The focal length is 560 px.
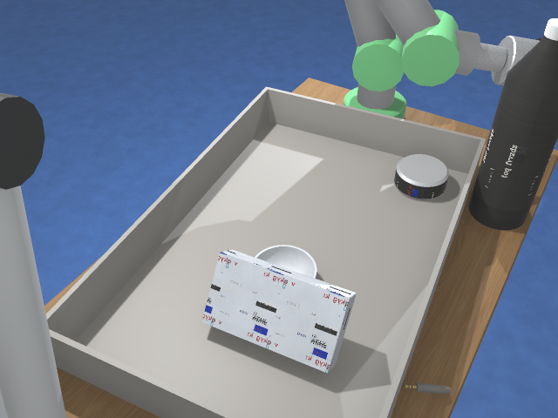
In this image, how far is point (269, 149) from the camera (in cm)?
102.0

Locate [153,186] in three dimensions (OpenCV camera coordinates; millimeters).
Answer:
(-447, -79, 1993)

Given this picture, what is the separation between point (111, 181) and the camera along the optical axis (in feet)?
6.617

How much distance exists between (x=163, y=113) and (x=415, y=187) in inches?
65.09

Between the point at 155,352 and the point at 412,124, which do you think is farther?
the point at 412,124

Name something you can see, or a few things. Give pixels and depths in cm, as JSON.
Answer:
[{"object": "can", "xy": [421, 177], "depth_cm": 90.0}, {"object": "plug", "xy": [430, 388], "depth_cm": 65.6}, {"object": "box", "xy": [279, 309], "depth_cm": 67.3}]

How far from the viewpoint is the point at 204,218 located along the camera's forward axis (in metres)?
0.885

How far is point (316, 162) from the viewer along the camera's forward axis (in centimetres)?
98.9

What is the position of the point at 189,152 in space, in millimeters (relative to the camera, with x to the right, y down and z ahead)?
(-341, -214, 2141)

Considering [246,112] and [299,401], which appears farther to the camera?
[246,112]

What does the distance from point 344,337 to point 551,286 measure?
1.164 meters

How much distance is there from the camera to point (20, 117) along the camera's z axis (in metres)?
0.344

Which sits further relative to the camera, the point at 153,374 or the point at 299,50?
the point at 299,50

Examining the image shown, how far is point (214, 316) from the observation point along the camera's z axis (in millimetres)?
703

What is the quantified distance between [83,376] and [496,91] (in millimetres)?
2262

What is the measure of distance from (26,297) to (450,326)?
0.528 m

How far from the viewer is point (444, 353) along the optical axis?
0.701 meters

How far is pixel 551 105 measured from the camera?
71.4cm
